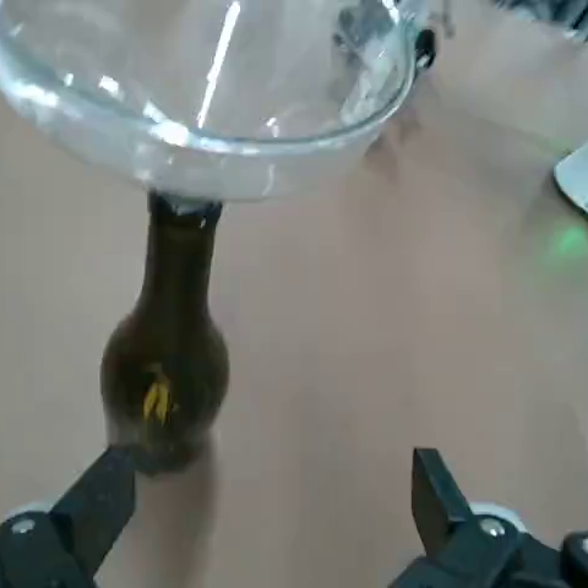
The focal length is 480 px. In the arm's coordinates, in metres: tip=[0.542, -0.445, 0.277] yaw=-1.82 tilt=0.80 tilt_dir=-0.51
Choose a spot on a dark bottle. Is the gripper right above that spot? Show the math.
Dark bottle: at (164, 370)
Going straight down, the gripper lands at: (203, 567)
Offset right in the picture ≈ -0.046 m
Offset up in the picture ≈ 0.071 m
Picture right, in the arm's axes = (cos(yaw), sin(yaw)) = (cos(-1.82), sin(-1.82)) = (-0.247, -0.969)
Picture up, in the arm's axes = (-sin(yaw), cos(yaw)) = (0.969, -0.247)
Move = offset right × picture right + offset up × picture up = -0.046 × (-0.247, -0.969) + 0.071 × (0.969, -0.247) = (0.080, 0.027) m
New position = tip + move = (0.542, -0.445) + (0.080, 0.027) = (0.622, -0.418) m
Distance to move = √(0.080² + 0.027²) = 0.084 m
Lined up (within 0.02 m)? 0.084 ≥ 0.02, so no
